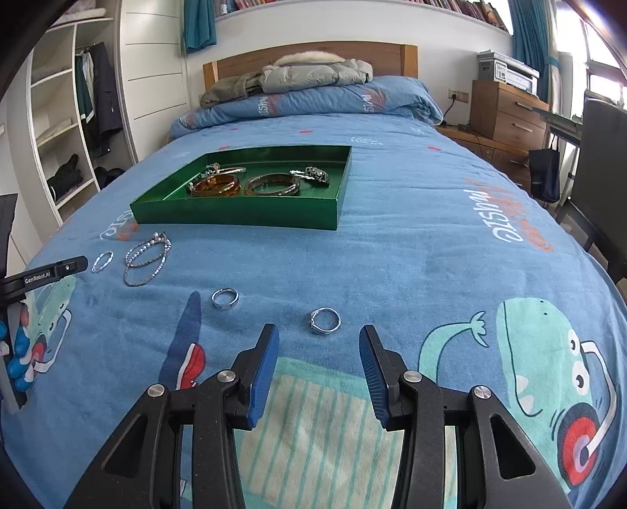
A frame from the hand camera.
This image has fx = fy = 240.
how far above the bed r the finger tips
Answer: 0.02 metres
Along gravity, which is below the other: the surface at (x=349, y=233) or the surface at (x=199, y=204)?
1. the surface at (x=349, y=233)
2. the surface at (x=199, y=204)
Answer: 1
